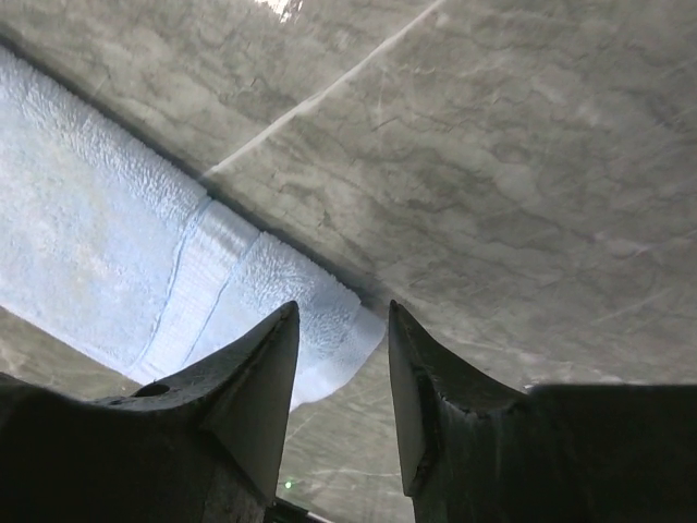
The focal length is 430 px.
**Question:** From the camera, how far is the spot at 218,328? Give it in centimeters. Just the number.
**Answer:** 20

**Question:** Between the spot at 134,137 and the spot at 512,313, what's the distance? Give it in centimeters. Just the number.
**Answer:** 15

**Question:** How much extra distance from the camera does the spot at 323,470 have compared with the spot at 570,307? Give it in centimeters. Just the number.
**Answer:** 15

